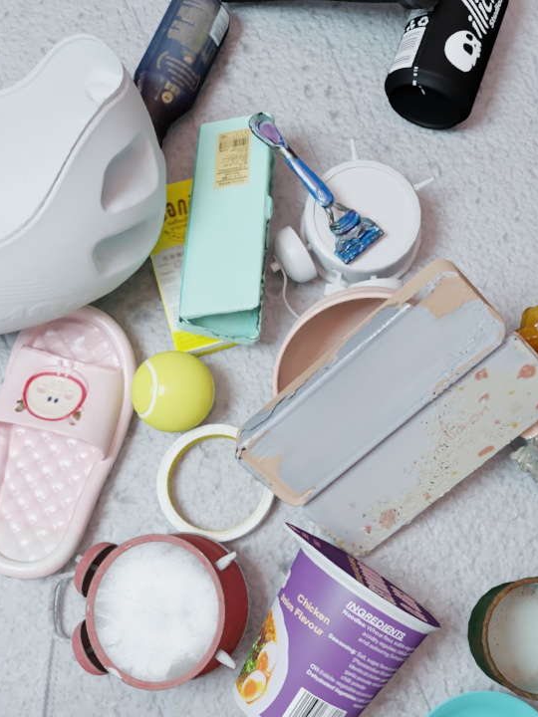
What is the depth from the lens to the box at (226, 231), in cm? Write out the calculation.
Edges: (239, 117), (217, 338)
True size parallel to the image plane ≈ 17.9 cm
Apparent size = sqrt((239 - 217)^2 + (338 - 117)^2) = 222 px
Focal length ≈ 910 px
Depth = focal length * true size / apparent size = 910 * 17.9 / 222 = 73.4 cm
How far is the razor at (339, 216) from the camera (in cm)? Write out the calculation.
Edges: (248, 122), (371, 246)
True size parallel to the image plane ≈ 13.9 cm
Apparent size = sqrt((371 - 248)^2 + (246 - 122)^2) = 175 px
Depth = focal length * true size / apparent size = 910 * 13.9 / 175 = 72.3 cm
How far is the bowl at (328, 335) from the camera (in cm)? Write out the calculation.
Edges: (275, 395), (410, 282)
True size parallel to the image plane ≈ 13.9 cm
Apparent size = sqrt((410 - 275)^2 + (395 - 282)^2) = 176 px
Depth = focal length * true size / apparent size = 910 * 13.9 / 176 = 71.9 cm
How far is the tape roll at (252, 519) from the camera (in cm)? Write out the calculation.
Edges: (184, 432), (242, 537)
True size parallel to the image plane ≈ 9.6 cm
Apparent size = sqrt((242 - 184)^2 + (537 - 432)^2) = 120 px
Depth = focal length * true size / apparent size = 910 * 9.6 / 120 = 72.8 cm
